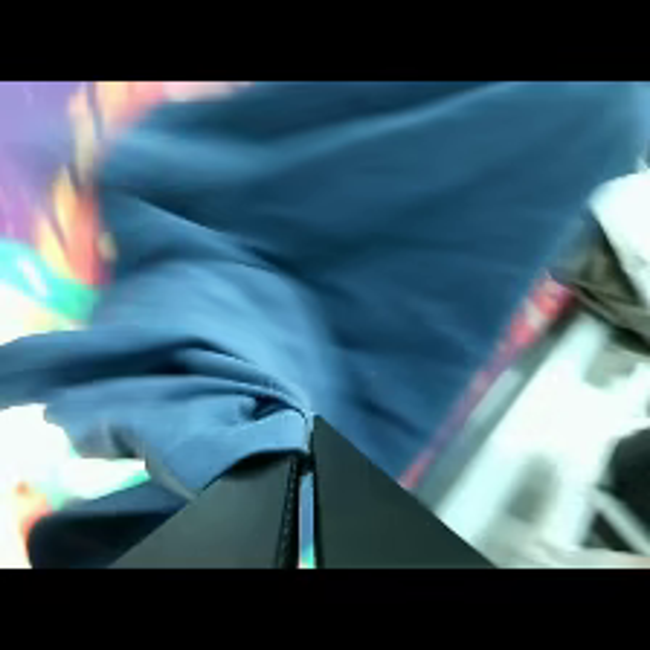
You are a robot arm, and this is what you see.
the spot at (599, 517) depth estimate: 0.716 m
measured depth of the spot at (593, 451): 0.760 m
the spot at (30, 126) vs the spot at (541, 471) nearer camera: The spot at (30, 126)
